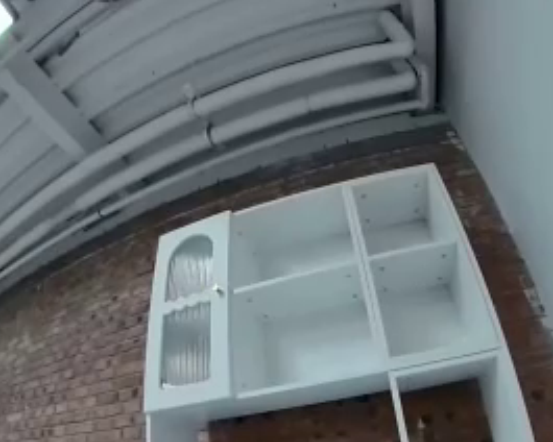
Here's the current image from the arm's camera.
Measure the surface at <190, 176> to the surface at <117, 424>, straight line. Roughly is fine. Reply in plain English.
The vector from the surface at <190, 176> to the surface at <117, 424> has a length of 128 cm.
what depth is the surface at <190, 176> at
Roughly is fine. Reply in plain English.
The surface at <190, 176> sits 181 cm from the camera.
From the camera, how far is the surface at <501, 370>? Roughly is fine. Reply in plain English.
The surface at <501, 370> is at a depth of 53 cm.
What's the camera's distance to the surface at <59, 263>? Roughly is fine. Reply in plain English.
The distance between the camera and the surface at <59, 263> comes out to 206 cm.
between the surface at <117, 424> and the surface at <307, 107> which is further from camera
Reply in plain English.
Given the surface at <117, 424> and the surface at <307, 107>, the farther one from the lens is the surface at <307, 107>.
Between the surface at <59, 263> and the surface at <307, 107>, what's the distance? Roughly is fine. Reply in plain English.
Between the surface at <59, 263> and the surface at <307, 107>, the distance is 185 cm.
